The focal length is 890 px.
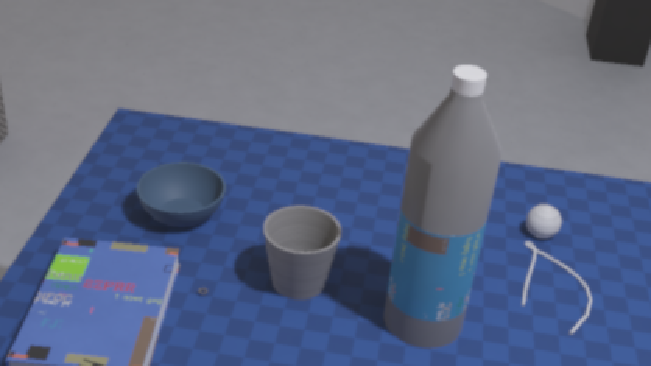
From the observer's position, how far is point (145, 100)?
8.816ft

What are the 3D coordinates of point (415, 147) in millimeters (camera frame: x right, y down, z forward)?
(86, -34, 854)

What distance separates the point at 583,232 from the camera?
1156 millimetres

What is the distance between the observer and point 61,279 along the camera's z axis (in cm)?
96.9

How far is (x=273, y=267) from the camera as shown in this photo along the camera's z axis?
0.994 metres

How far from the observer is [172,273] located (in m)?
1.004

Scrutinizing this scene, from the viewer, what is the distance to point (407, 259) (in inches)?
35.86

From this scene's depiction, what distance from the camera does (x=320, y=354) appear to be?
94.1cm

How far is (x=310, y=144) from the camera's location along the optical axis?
1285 millimetres

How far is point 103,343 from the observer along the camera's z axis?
89.5cm
